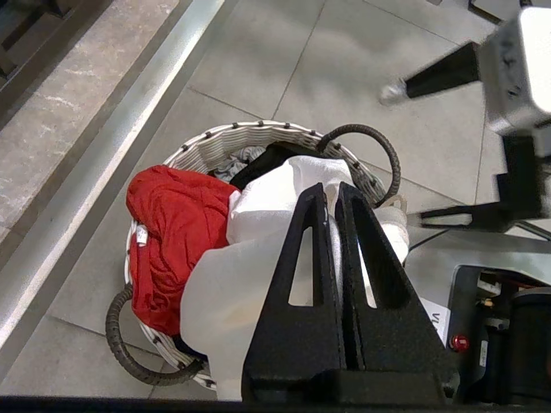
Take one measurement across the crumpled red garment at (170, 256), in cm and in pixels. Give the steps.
Real size ≈ 19.5 cm
Opposite edges: (159, 330), (184, 170)
Apparent size = sqrt((184 - 159)^2 + (330 - 170)^2) = 162 px
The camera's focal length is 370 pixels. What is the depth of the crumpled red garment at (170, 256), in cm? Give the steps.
Distance from the camera = focal length * real size / apparent size = 370 * 19.5 / 162 = 44.5 cm
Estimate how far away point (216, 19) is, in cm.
98.1
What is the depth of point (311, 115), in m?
1.008
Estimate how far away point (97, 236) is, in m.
0.767
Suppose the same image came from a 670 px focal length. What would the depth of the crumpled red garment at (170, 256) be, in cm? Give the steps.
Distance from the camera = focal length * real size / apparent size = 670 * 19.5 / 162 = 80.6 cm
